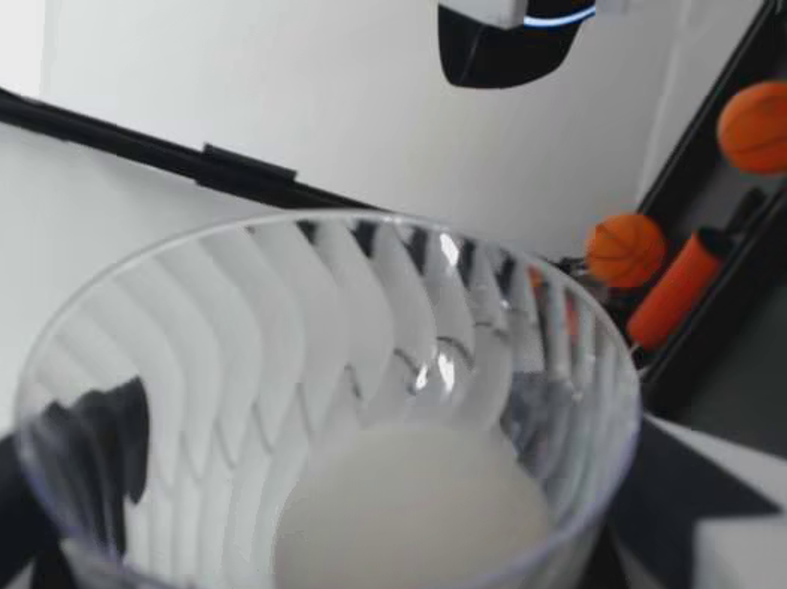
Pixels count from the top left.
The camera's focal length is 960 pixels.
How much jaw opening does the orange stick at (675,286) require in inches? ~1.3 inches
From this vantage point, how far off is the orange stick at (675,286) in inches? ~28.8 inches
